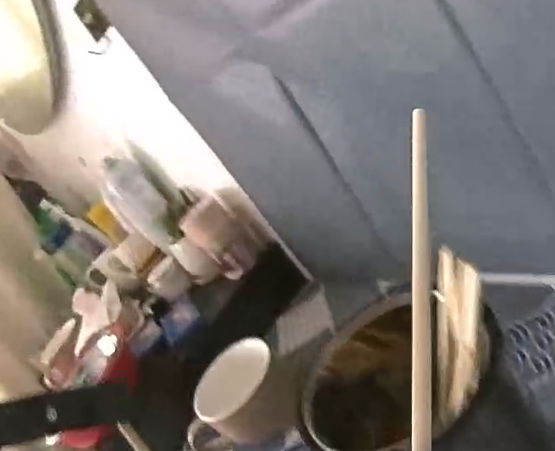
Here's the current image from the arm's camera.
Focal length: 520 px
measured depth of point column 311, row 334: 60.9 cm
measured depth of point column 65, row 114: 85.5 cm
measured depth of point column 516, row 247: 42.8 cm
measured depth of point column 360, row 291: 60.8 cm
measured depth of point column 181, row 12: 49.3 cm
measured depth of point column 456, row 222: 45.8 cm
camera-to-point column 251, row 108 distance: 53.6 cm
point column 516, row 247 to point column 251, row 108 straight line: 29.6 cm
